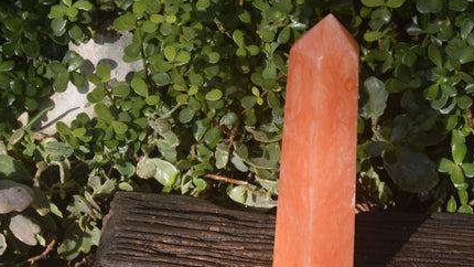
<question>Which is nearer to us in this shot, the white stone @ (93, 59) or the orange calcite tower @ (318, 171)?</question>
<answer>The orange calcite tower.</answer>
